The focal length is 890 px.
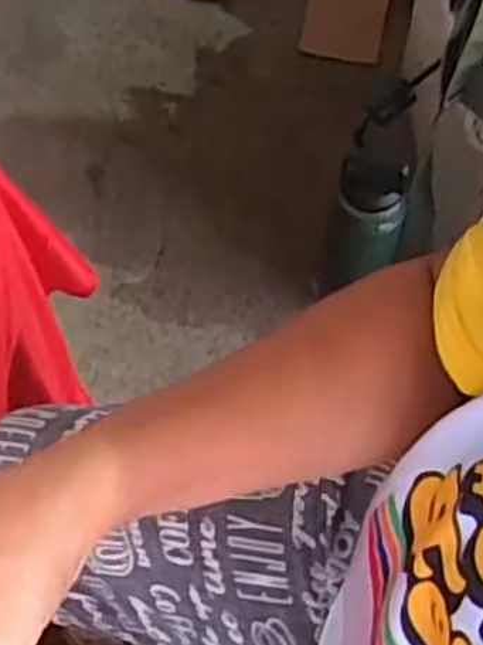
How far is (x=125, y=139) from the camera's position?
52.38 inches

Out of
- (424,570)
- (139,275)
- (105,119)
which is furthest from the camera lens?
(105,119)

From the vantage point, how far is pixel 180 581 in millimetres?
550

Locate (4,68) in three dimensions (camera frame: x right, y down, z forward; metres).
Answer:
(-0.359, -0.384, 1.397)

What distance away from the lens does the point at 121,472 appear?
326 mm

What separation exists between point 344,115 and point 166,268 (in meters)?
0.343

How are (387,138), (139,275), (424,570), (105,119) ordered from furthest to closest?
1. (105,119)
2. (139,275)
3. (387,138)
4. (424,570)

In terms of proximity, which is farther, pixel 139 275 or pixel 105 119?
pixel 105 119

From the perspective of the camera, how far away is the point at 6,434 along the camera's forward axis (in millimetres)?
596

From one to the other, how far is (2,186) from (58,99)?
64.9 centimetres

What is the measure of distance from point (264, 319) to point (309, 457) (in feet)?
2.670

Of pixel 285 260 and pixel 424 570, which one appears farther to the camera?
pixel 285 260

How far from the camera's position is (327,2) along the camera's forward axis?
139.5 cm

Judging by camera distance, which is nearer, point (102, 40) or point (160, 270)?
point (160, 270)

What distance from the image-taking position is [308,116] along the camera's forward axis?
1308 millimetres

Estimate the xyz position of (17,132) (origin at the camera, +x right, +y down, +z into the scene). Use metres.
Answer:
(-0.328, -0.277, 1.341)

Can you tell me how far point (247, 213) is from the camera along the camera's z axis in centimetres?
126.5

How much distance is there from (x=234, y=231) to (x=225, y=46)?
318 mm

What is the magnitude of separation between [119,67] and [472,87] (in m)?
0.640

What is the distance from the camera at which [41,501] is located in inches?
12.22

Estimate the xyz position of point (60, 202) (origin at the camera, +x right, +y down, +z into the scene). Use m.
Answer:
(-0.252, -0.167, 1.266)

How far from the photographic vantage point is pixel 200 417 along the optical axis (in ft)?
1.145

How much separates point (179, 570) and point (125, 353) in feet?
2.106
